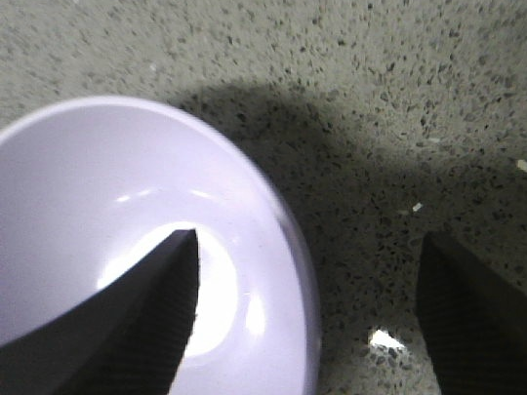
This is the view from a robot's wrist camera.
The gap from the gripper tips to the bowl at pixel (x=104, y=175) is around 4 inches.
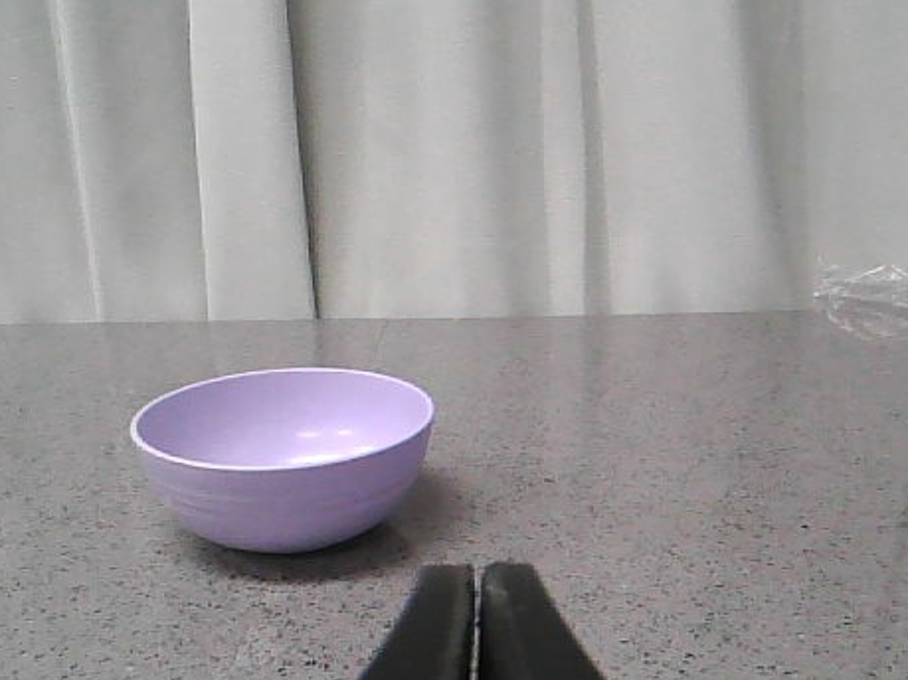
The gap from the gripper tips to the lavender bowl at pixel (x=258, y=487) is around 11 inches.
